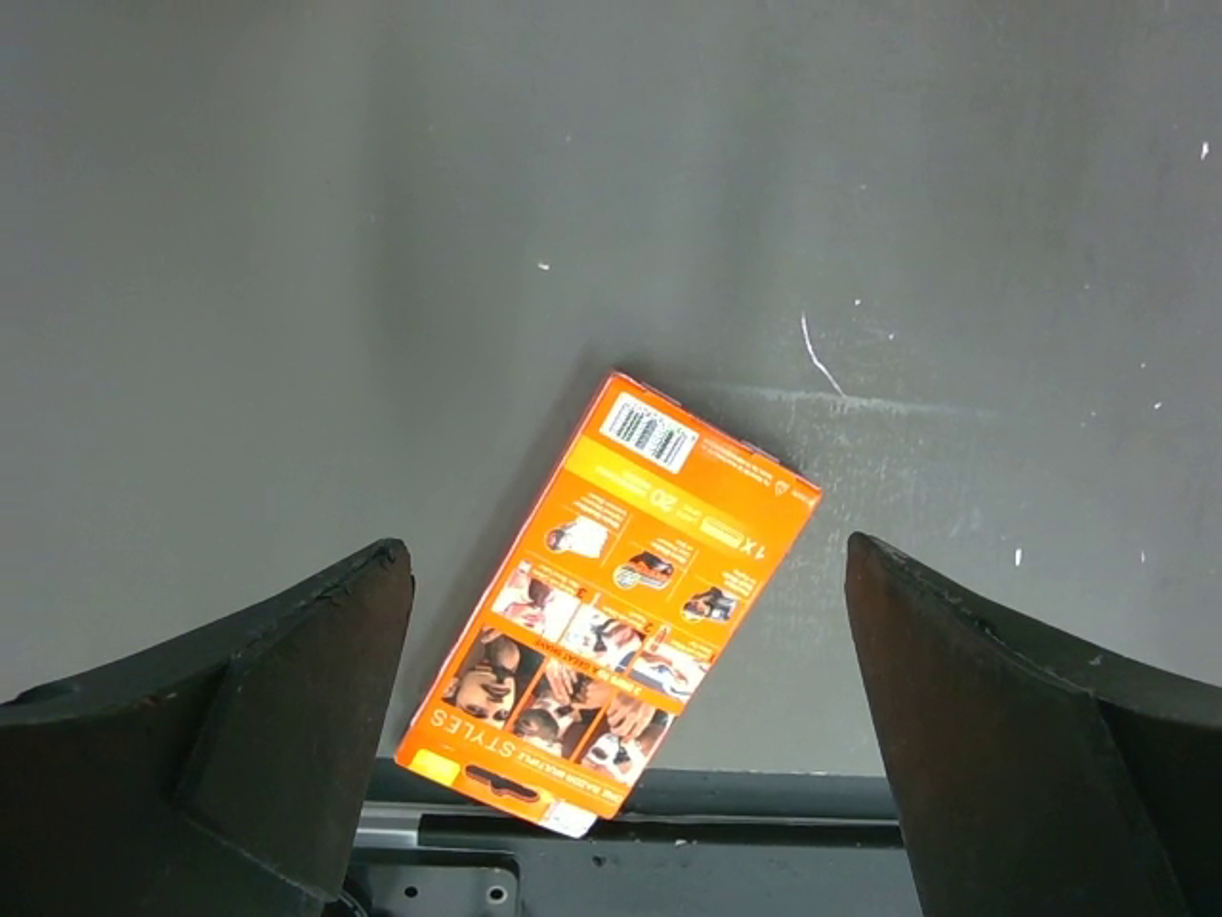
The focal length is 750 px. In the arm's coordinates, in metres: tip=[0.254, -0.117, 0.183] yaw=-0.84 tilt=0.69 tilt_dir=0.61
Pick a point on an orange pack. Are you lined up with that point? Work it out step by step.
Orange pack: pixel (659, 530)
Going straight down, the gripper lands at: (591, 439)
Error right in the image ~ 0.027 m
Error up in the image ~ -0.037 m
Image right, in the arm's axes = (cos(yaw), sin(yaw)) = (cos(-0.84), sin(-0.84)) = (0.667, -0.745)
Image up, in the arm's axes = (-sin(yaw), cos(yaw)) = (0.745, 0.667)
Move = error right * image right + error up * image up = 0.027 * (0.667, -0.745) + (-0.037) * (0.745, 0.667) = (-0.010, -0.045) m
Target = tip + move = (0.254, -0.117) + (-0.010, -0.045) = (0.244, -0.162) m
Length of the move = sqrt((-0.010)**2 + (-0.045)**2) = 0.046 m
Lined up (within 0.02 m)? 0.046 >= 0.02, so no
